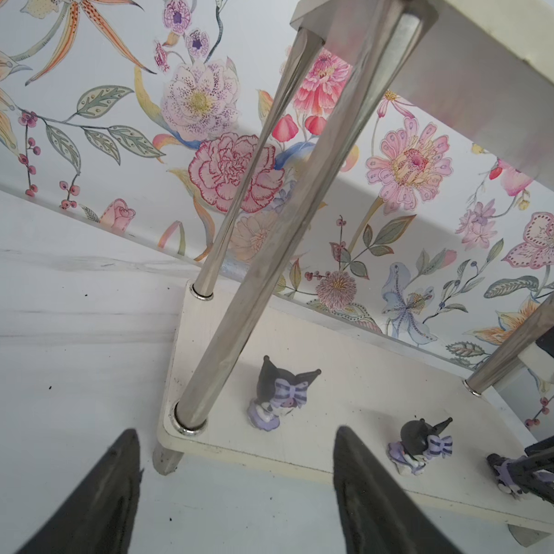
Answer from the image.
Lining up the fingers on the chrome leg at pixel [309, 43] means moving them 60 mm to the right and 127 mm up.
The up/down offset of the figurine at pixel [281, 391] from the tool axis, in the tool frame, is 101 mm down.
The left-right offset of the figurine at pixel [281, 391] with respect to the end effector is 36 mm to the right.
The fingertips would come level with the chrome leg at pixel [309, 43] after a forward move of 232 mm.
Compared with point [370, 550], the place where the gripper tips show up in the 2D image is higher.
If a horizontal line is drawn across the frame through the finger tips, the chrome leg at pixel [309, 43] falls above it.
